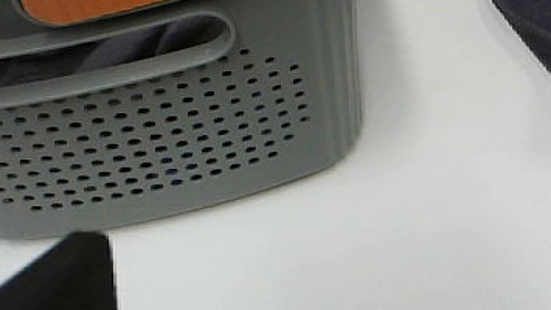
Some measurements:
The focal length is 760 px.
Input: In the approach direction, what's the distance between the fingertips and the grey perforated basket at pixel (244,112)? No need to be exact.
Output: 24 centimetres
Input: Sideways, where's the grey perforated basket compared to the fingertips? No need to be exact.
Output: 5 centimetres left
